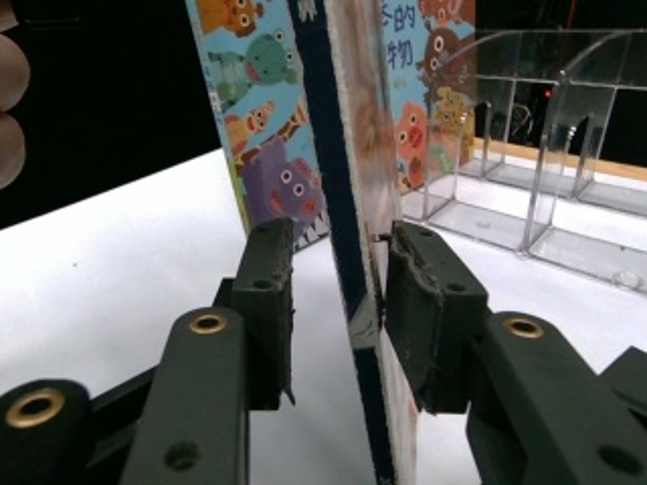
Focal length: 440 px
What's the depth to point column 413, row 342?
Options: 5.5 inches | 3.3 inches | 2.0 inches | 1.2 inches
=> 3.3 inches
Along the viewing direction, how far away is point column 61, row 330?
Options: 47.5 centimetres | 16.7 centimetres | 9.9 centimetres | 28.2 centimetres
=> 28.2 centimetres
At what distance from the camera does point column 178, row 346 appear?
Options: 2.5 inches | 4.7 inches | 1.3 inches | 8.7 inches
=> 2.5 inches
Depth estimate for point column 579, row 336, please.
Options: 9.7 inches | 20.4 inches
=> 9.7 inches
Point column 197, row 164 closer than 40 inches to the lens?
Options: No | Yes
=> Yes
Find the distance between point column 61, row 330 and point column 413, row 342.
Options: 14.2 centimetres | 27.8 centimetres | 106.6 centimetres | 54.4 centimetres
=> 27.8 centimetres
